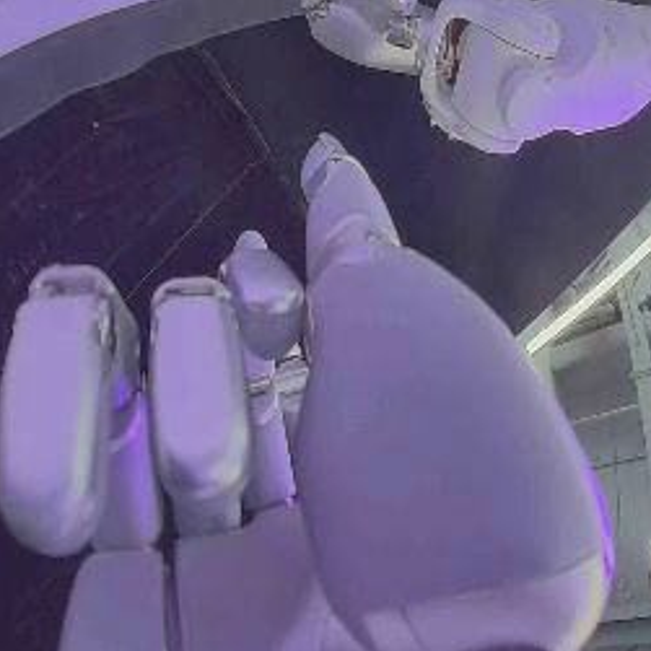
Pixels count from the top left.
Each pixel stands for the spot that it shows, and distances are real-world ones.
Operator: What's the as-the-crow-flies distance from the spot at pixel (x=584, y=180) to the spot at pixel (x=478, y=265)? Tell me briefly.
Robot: Around 472 millimetres.
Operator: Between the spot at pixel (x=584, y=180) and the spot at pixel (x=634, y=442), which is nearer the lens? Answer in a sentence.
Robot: Pretty sure it's the spot at pixel (x=584, y=180).
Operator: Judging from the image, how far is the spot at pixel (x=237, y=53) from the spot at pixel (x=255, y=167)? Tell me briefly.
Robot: roughly 230 millimetres
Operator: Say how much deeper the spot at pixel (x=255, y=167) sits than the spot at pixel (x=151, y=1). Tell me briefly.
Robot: Roughly 596 millimetres farther from the camera.
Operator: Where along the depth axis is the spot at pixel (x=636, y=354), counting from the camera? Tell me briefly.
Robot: Looks like 1944 millimetres.
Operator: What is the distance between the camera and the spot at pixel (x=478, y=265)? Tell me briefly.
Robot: 1179 millimetres or so.
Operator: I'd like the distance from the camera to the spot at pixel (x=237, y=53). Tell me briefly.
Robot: 718 millimetres or so.
